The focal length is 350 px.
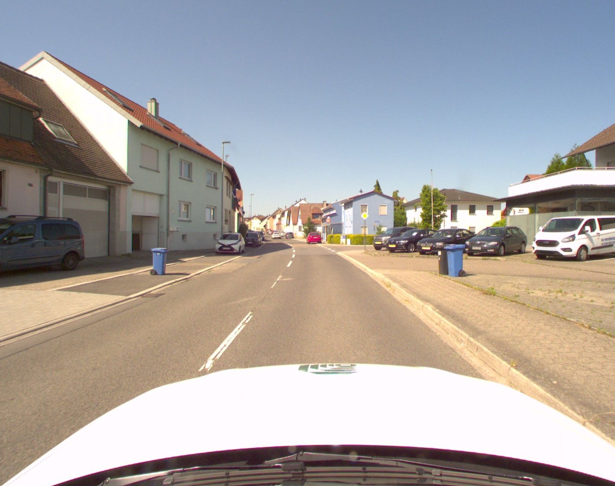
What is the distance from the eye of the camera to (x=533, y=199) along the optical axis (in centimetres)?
2257

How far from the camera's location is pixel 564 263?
45.9 feet

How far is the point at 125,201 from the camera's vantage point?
1919cm

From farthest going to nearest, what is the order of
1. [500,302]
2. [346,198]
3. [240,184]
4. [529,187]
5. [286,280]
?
[346,198], [240,184], [529,187], [286,280], [500,302]

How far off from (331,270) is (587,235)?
37.3 feet

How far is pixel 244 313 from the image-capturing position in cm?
671

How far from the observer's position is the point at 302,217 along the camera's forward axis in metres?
78.1

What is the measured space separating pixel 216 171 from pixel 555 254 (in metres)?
24.8

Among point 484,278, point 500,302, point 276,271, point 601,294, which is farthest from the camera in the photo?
point 276,271

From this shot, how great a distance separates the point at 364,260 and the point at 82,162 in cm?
1395

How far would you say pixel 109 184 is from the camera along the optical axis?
706 inches

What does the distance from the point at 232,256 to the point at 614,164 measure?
25.5 meters

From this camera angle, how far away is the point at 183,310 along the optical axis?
7274 mm

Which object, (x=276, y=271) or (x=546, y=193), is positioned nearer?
(x=276, y=271)

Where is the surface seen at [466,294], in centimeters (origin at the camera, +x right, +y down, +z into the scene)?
(332, 107, 731)

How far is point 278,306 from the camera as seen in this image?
7309 millimetres

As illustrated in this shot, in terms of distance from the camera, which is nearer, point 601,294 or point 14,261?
point 601,294

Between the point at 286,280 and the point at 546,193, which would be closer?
the point at 286,280

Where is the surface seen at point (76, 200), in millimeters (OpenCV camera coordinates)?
(-10462, -1920, 16464)

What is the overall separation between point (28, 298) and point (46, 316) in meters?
1.97

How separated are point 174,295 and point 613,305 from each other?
9049mm

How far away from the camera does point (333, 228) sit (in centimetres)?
5560

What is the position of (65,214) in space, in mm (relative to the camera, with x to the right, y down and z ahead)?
(-10573, -1268, 15953)
